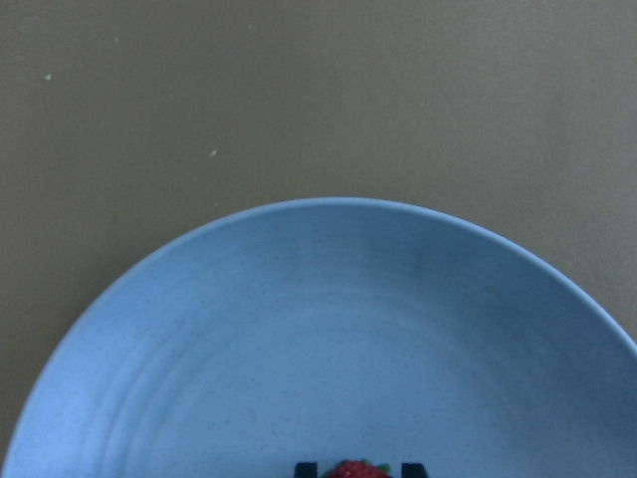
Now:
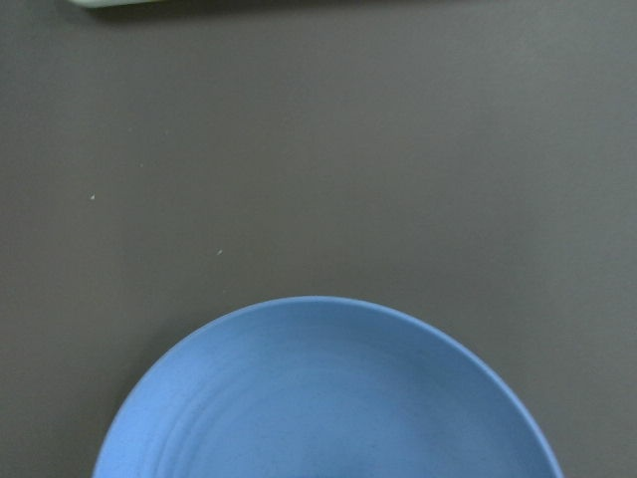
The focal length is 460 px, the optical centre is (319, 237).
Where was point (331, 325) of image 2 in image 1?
[368, 243]
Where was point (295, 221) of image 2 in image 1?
[317, 113]
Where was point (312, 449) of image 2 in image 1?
[327, 418]
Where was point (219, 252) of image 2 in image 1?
[212, 151]
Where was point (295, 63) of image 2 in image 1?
out of view
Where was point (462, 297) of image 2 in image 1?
[543, 220]
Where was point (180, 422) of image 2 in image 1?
[147, 373]
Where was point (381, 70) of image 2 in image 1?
out of view
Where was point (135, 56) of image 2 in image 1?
out of view
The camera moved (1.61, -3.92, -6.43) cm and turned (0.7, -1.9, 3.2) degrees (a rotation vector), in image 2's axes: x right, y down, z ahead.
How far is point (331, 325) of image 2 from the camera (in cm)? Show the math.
Match in image 1: (368, 243)
Lens distortion: small
Corrected for the turn = (368, 243) rotated by (-0.7, 1.9, -3.2) degrees = (384, 245)
Disparity in y = 245 - 325 = -80 px
Pixels from centre = 245 - 237 = 8 px
Depth = (focal length * move down - pixels from centre * move ahead) / disparity = (460 * (-3.92) - 8 * (-6.43)) / (-80) = (-1803.2 - (-51.44)) / (-80) = -1751.76 / (-80) = 21.9 cm
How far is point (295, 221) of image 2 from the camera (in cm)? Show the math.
Match in image 1: (317, 113)
Lens distortion: small
Corrected for the turn = (317, 113) rotated by (-0.7, 1.9, -3.2) degrees = (325, 119)
Disparity in y = 119 - 221 = -102 px
Pixels from centre = 119 - 237 = -118 px
Depth = (focal length * move down - pixels from centre * move ahead) / disparity = (460 * (-3.92) - (-118) * (-6.43)) / (-102) = (-1803.2 - 758.74) / (-102) = -2561.94 / (-102) = 25.1 cm
